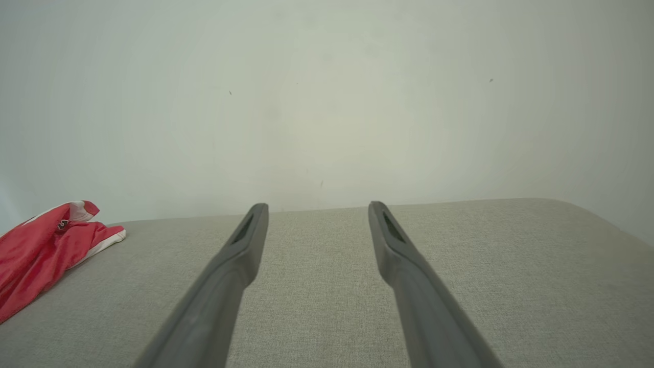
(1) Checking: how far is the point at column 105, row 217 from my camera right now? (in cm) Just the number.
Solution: 80.6
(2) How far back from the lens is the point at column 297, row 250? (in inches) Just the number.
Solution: 14.4
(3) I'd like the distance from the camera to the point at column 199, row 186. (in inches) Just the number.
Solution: 28.1
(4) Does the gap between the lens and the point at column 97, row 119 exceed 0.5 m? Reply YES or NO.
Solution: YES
